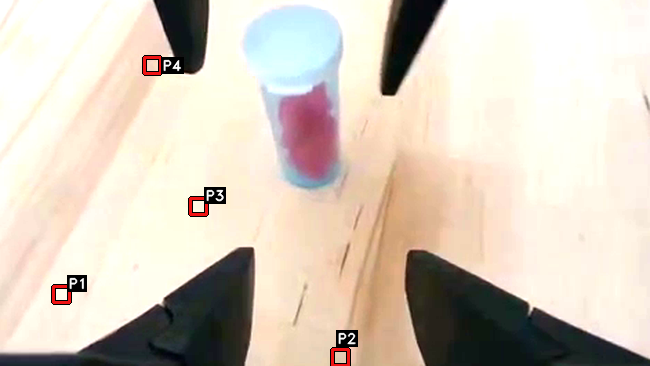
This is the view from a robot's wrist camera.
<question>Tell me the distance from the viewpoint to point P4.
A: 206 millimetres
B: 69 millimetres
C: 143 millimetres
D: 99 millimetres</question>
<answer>A</answer>
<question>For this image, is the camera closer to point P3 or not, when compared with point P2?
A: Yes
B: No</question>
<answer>B</answer>
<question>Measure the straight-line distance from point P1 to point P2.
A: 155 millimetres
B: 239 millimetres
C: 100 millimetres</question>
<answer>C</answer>
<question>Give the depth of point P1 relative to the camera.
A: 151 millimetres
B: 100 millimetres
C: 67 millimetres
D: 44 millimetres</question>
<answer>A</answer>
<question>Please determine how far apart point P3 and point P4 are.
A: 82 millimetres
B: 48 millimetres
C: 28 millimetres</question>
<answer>A</answer>
